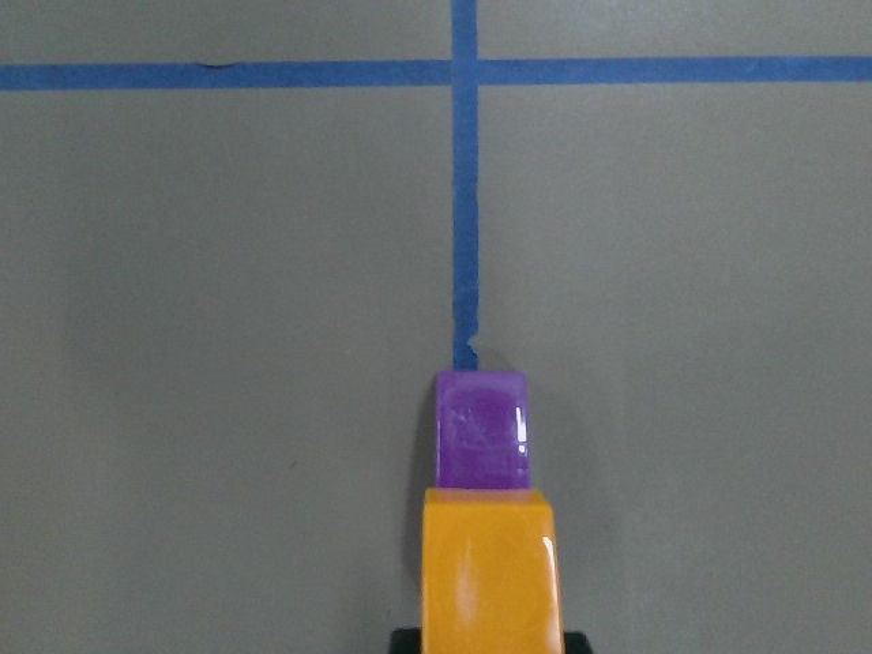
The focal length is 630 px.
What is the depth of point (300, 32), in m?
0.242
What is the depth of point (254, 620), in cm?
23.6
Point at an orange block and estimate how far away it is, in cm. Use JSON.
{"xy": [489, 572], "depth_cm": 15.0}
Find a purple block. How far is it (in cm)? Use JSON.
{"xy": [480, 428], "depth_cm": 20.8}
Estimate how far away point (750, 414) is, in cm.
23.7
